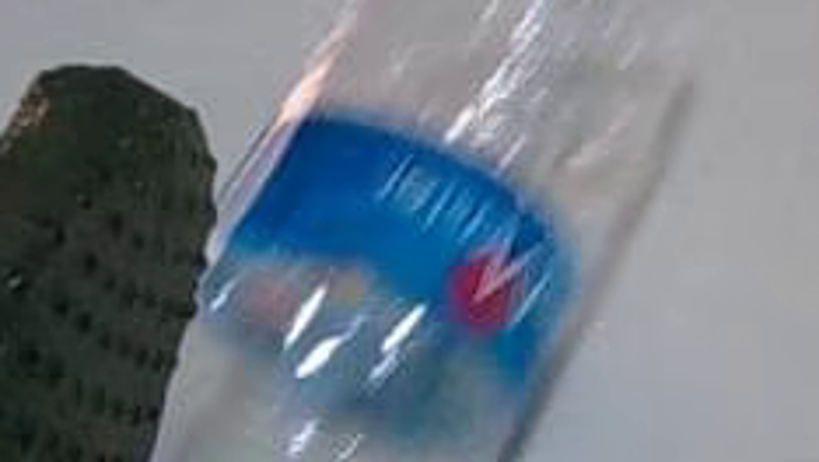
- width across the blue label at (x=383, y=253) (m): 0.049
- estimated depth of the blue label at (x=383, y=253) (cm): 19.4
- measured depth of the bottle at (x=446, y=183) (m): 0.201
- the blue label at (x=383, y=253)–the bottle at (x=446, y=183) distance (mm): 14
